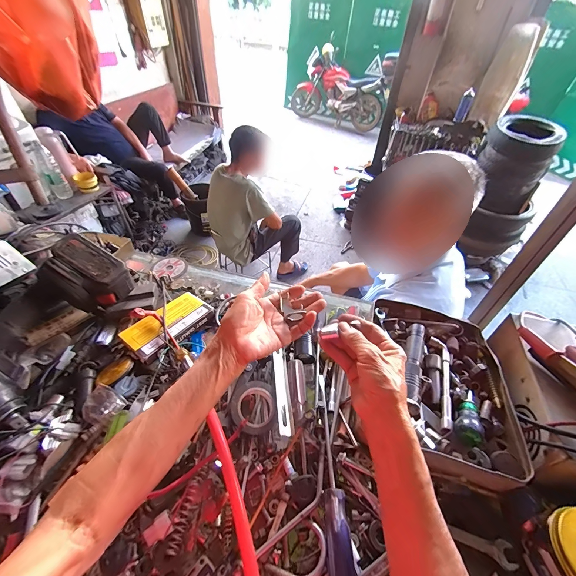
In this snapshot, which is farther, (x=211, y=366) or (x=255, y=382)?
(x=255, y=382)

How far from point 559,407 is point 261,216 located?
4.660 ft

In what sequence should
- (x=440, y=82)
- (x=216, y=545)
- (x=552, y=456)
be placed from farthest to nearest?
(x=440, y=82) → (x=552, y=456) → (x=216, y=545)

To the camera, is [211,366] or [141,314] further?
[141,314]

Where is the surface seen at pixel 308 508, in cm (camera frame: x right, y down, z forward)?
(2.4, 24.8, 31.7)

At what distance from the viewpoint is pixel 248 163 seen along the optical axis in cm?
151.2

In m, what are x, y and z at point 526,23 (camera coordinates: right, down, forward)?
(1.423, -1.577, 1.675)

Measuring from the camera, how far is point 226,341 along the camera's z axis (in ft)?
1.126

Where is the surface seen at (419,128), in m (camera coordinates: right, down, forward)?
(0.980, -1.190, 2.092)

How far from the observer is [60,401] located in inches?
15.16

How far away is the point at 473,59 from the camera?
1.843m

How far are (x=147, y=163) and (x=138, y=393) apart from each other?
7.296 ft

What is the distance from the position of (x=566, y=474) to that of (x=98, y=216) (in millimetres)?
2223

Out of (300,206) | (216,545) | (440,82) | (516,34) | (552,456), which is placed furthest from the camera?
(300,206)

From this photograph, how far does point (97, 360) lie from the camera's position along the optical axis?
0.436 metres

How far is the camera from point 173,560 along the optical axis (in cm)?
28.5

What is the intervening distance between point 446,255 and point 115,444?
70.5 centimetres

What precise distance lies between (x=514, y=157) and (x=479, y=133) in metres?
0.406

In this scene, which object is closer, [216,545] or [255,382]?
[216,545]

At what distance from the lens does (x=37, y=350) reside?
42.1 centimetres

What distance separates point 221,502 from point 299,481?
91 millimetres

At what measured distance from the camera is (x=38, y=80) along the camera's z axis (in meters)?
0.192

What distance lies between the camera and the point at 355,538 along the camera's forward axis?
308 millimetres
